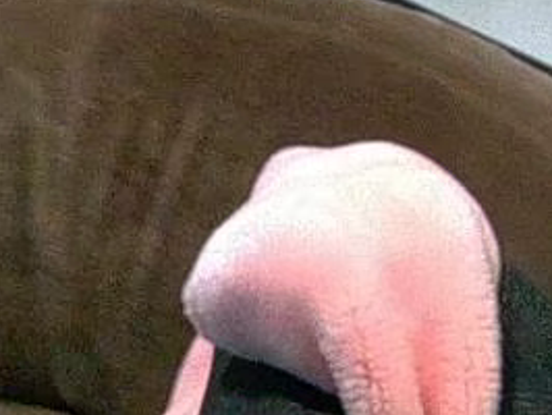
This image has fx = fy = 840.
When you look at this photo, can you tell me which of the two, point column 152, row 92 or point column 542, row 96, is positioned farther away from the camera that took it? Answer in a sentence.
As for point column 152, row 92 and point column 542, row 96, the farther away is point column 152, row 92.
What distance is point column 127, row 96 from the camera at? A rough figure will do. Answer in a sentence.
From where the picture was taken, point column 127, row 96 is about 65 cm away.
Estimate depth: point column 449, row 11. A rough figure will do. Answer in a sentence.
The depth of point column 449, row 11 is 70 cm.
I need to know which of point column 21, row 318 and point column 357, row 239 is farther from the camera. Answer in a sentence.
Given point column 21, row 318 and point column 357, row 239, the farther one from the lens is point column 21, row 318.
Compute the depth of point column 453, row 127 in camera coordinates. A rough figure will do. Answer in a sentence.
From the viewpoint of this photo, point column 453, row 127 is 55 cm away.
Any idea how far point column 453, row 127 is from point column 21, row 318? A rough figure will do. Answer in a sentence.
distance from point column 453, row 127 to point column 21, row 318 is roughly 38 cm
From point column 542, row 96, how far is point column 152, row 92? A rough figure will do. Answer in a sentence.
The 3D distance between point column 542, row 96 and point column 152, row 92 comes to 29 cm.
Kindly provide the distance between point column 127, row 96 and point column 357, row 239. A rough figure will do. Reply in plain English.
Straight-line distance, point column 127, row 96 to point column 357, row 239: 61 cm.
